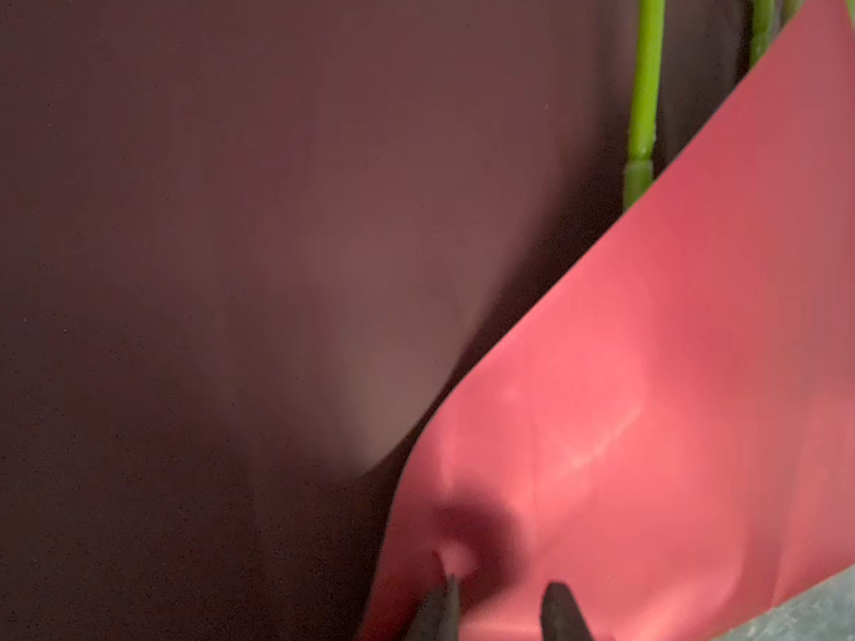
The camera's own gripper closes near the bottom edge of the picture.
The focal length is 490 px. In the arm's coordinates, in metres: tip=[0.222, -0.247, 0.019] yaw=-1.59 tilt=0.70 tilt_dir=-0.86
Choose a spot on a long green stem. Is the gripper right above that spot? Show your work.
Long green stem: pixel (653, 51)
Spot straight below the gripper: (462, 602)
Offset right in the picture ≈ 0.038 m
Offset up in the picture ≈ 0.108 m
Picture right, in the arm's axes = (cos(yaw), sin(yaw)) = (cos(-1.59), sin(-1.59)) = (-0.019, -1.000)
Picture up, in the arm's axes = (-sin(yaw), cos(yaw)) = (1.000, -0.019)
Move = offset right × picture right + offset up × picture up = 0.038 × (-0.019, -1.000) + 0.108 × (1.000, -0.019) = (0.107, -0.040) m
New position = tip + move = (0.222, -0.247) + (0.107, -0.040) = (0.329, -0.287) m
Length of the move = √(0.107² + (-0.040)²) = 0.114 m
Lined up (within 0.02 m)? 0.114 ≥ 0.02, so no
